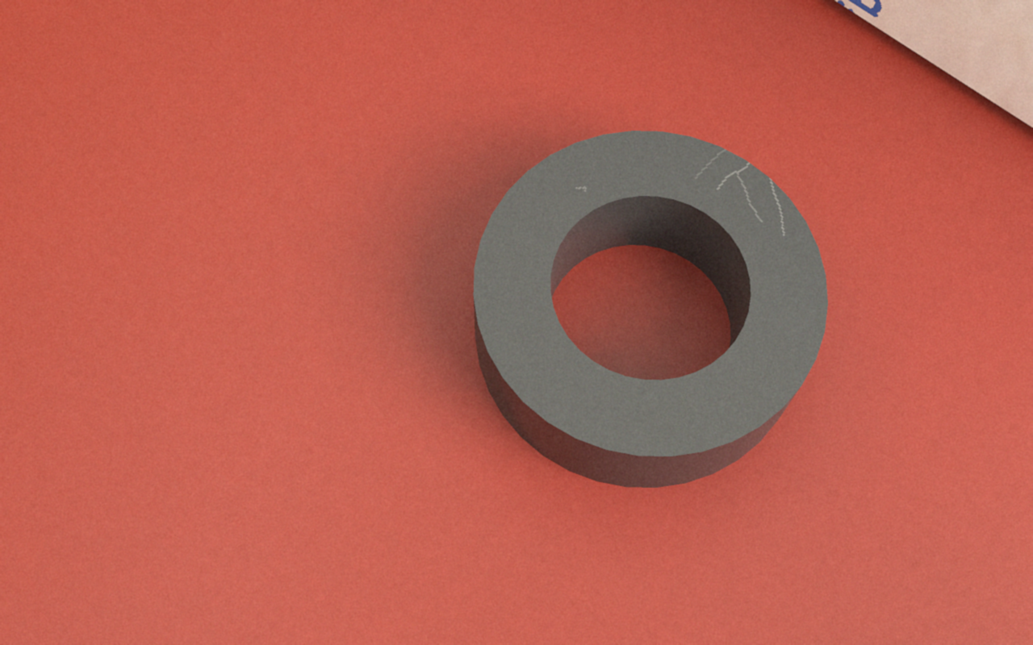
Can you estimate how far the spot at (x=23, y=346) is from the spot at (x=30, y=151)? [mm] around 38 millimeters
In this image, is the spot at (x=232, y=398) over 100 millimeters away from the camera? yep
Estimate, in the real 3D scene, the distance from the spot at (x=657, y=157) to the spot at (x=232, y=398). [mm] around 82 millimeters
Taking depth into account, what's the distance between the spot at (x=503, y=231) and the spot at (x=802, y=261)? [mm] around 48 millimeters
